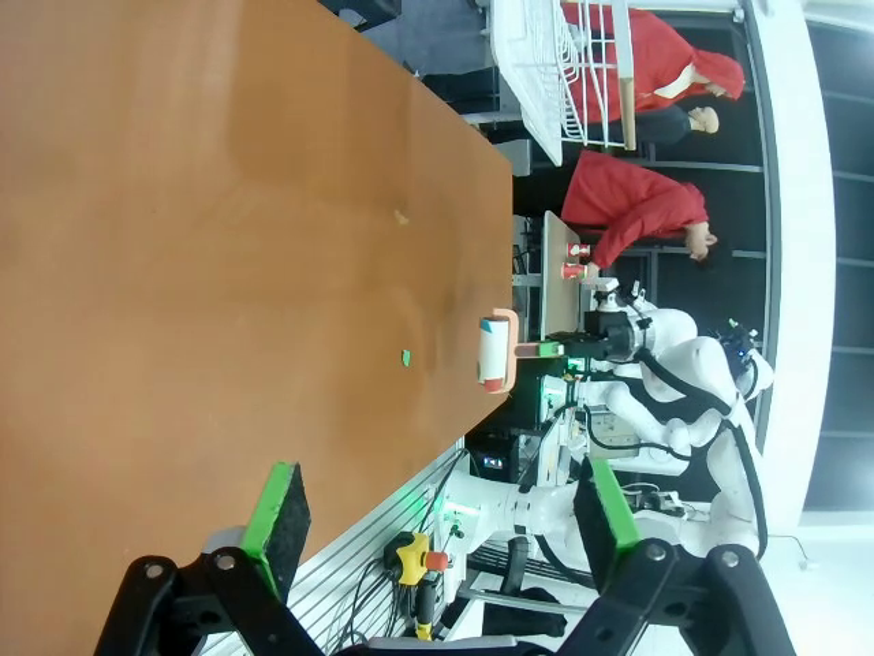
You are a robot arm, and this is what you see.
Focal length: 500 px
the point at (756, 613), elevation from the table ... 34 centimeters
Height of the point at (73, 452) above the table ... 0 centimeters
